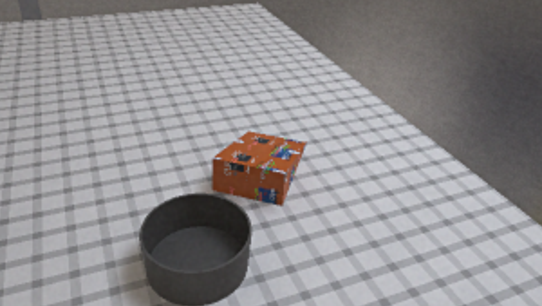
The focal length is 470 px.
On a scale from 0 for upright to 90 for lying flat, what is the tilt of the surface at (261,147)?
71°

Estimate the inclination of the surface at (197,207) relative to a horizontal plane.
87°

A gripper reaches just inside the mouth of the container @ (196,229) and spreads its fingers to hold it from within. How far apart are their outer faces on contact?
12 cm

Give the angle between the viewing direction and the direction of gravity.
55°

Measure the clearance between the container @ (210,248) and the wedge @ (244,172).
7 cm

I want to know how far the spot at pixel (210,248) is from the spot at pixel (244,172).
11 cm

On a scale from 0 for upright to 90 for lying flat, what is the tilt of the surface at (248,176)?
1°

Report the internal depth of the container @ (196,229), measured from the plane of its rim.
5 cm

